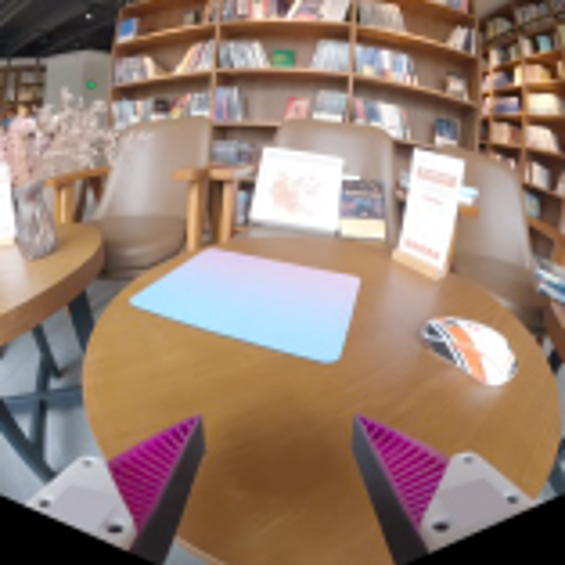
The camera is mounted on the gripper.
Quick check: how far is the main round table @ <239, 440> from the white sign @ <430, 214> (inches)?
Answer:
About 18.7 inches, straight-line.
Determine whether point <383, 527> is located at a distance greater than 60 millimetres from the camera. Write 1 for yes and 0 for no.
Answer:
1
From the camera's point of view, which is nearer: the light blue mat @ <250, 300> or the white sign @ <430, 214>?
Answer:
The light blue mat is in front.
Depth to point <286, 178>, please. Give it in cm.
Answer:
About 105.5 centimetres.
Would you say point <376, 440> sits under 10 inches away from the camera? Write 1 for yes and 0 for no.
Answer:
1
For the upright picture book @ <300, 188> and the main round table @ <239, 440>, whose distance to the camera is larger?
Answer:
It's the upright picture book.
